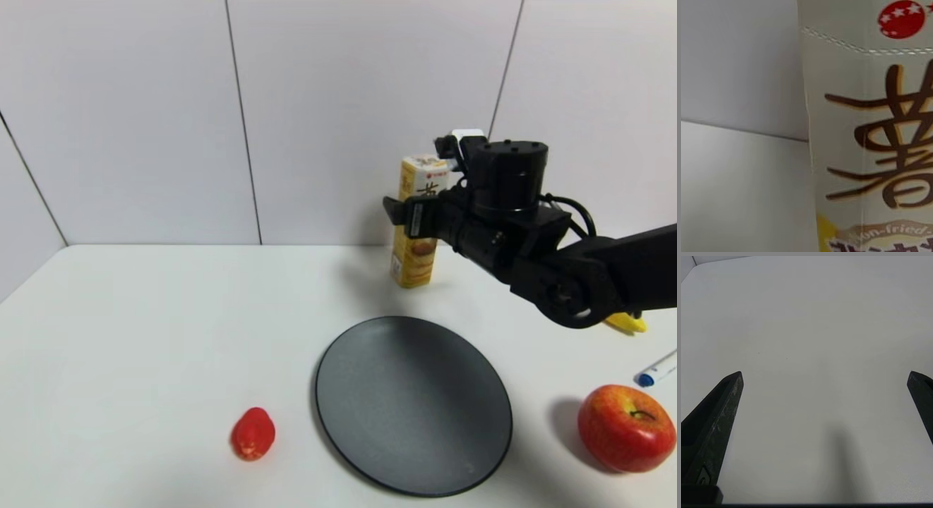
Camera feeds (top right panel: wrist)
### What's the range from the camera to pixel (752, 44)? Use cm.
27.9 cm.

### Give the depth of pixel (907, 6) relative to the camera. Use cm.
That's 8.2 cm.

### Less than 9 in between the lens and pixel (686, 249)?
No.

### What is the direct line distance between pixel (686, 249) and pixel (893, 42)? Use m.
0.242 m

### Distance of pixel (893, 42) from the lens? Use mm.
Roughly 88 mm from the viewpoint.

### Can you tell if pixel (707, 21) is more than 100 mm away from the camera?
Yes.

